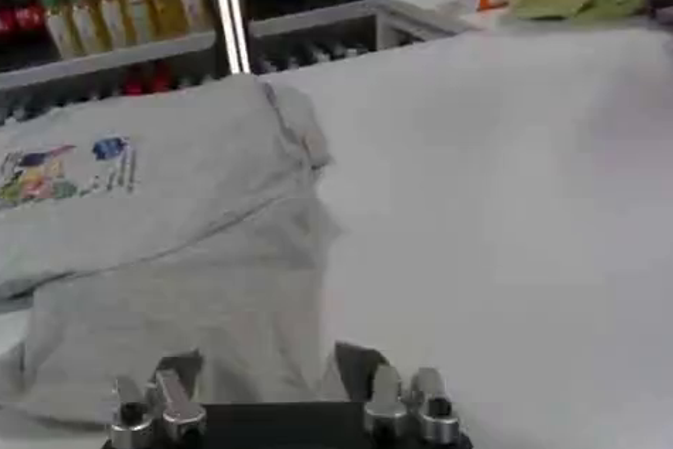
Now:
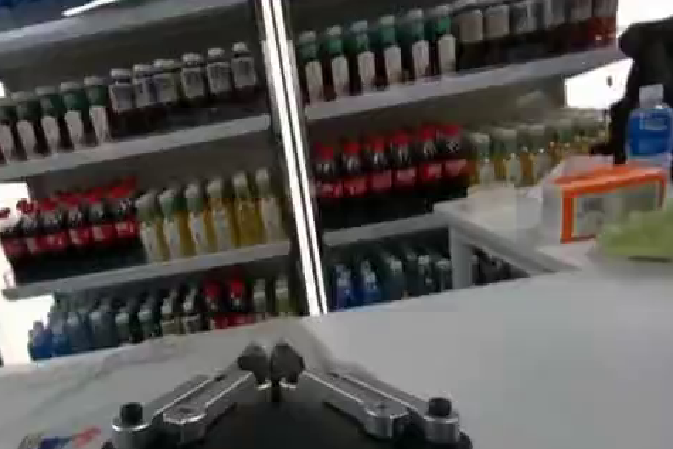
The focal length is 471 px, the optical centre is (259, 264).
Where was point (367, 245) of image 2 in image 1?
[295, 38]
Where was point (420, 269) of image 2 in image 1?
hidden
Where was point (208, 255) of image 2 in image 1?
[127, 49]
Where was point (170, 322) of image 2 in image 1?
hidden
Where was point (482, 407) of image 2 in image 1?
[387, 129]
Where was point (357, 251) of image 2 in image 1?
[285, 45]
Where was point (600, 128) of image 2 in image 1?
out of view
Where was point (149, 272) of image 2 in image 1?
[64, 70]
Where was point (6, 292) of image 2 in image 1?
out of view
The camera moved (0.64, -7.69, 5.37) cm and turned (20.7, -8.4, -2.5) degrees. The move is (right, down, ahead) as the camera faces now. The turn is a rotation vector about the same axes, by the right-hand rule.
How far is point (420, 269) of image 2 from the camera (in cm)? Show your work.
In image 1: hidden, so can't triangulate
Depth: about 136.3 cm
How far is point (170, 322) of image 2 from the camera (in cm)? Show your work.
In image 1: hidden, so can't triangulate
Depth: about 141.8 cm
